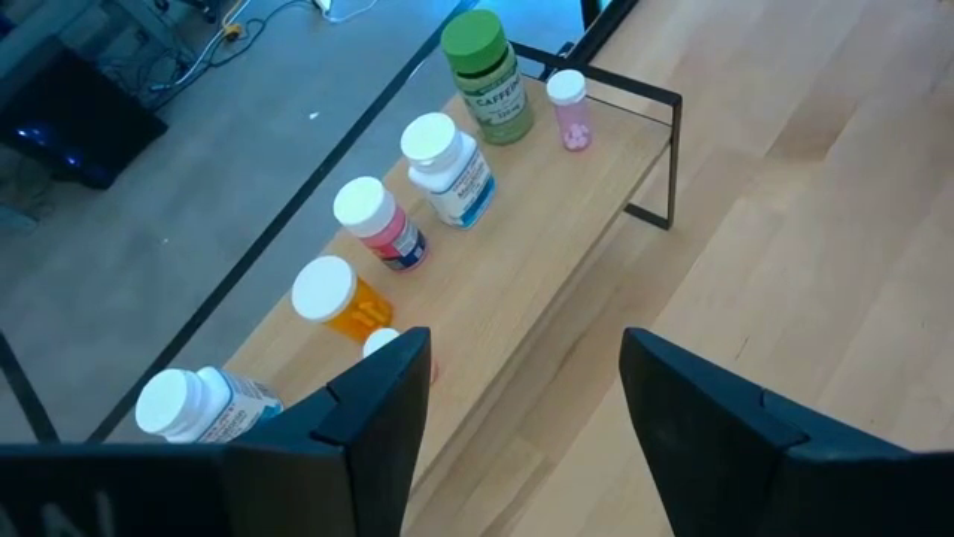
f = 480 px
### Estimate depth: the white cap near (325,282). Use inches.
12.5 in

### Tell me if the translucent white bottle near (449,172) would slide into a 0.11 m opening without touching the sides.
yes

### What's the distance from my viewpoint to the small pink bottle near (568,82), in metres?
0.332 m

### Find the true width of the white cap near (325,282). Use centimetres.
4.5 cm

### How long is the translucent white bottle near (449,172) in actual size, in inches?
3.5 in

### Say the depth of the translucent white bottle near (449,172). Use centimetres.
33.1 cm

